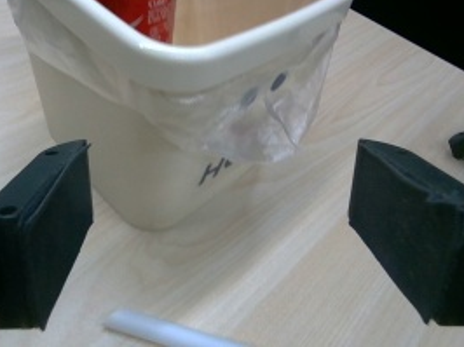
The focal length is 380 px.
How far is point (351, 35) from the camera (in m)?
0.471
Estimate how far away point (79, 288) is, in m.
0.224
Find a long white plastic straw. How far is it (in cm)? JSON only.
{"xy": [129, 323], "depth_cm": 20.8}
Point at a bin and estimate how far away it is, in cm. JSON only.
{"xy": [192, 108], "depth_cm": 16.1}
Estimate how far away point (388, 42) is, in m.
0.473
